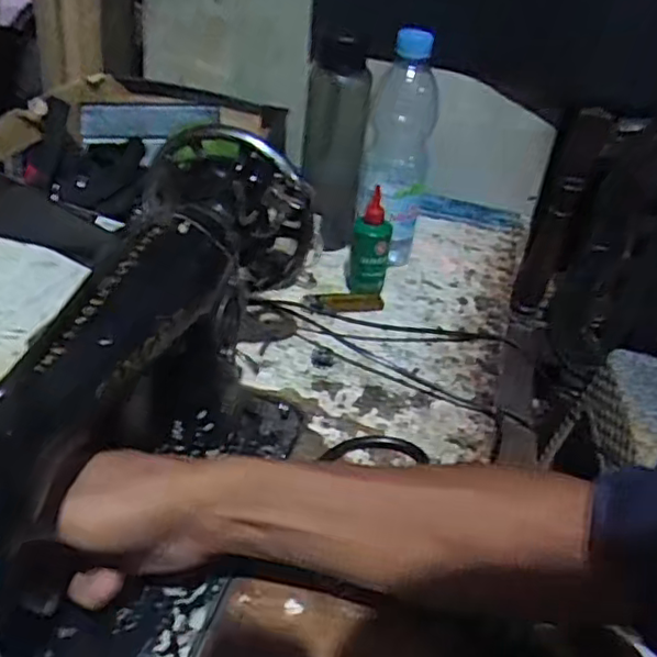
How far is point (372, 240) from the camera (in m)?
0.672
